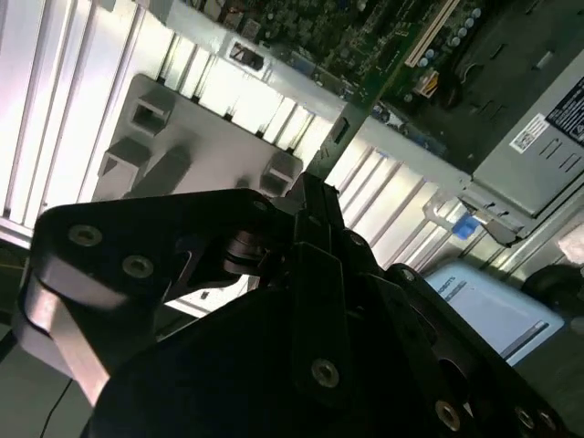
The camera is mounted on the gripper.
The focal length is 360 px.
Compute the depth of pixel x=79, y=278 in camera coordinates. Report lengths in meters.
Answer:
Approximately 0.066 meters
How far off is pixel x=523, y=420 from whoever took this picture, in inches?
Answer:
Approximately 3.1 inches
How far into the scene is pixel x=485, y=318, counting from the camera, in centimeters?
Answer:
Approximately 51.2 centimeters
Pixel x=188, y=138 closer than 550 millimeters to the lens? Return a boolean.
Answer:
True
